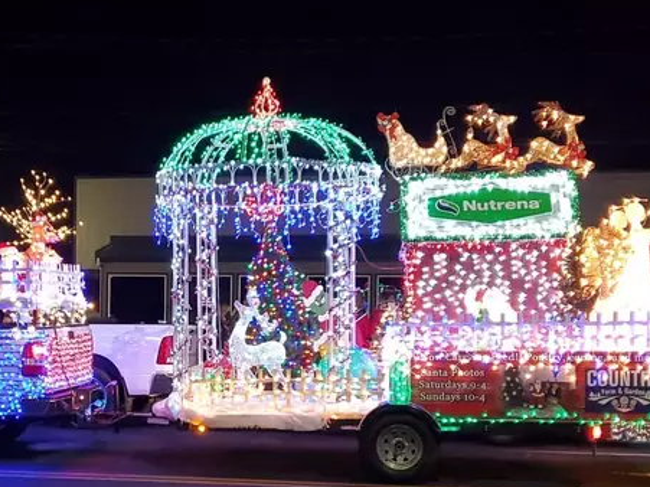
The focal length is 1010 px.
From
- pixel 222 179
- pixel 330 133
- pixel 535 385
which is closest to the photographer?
pixel 535 385

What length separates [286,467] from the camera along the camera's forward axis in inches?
370

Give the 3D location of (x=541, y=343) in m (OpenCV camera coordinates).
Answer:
(1.75, 0.82, 8.52)

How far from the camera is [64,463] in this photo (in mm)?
9278

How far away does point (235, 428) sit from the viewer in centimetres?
869

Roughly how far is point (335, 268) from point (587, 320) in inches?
126

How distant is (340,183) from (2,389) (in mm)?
3817

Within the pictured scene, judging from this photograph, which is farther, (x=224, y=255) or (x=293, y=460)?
(x=224, y=255)

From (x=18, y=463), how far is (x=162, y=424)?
371 centimetres

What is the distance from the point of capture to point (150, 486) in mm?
8246

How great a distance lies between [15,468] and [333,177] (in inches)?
164

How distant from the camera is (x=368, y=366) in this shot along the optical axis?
10.1m

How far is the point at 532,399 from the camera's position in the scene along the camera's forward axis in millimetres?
8410

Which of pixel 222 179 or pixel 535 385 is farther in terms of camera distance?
pixel 222 179

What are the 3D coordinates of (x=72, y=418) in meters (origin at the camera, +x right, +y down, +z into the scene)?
(-2.49, 1.73, 9.81)

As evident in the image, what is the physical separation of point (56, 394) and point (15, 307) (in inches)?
35.4

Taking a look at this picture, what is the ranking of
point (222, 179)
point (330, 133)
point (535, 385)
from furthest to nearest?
point (222, 179) → point (330, 133) → point (535, 385)

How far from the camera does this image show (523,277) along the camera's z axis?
9481mm

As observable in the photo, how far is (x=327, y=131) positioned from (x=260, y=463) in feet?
10.7

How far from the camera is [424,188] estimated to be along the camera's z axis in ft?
30.5

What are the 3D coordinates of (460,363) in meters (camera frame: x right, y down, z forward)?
(1.09, 0.98, 8.45)

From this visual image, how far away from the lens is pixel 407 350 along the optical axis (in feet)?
27.9

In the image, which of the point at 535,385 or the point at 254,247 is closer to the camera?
the point at 535,385
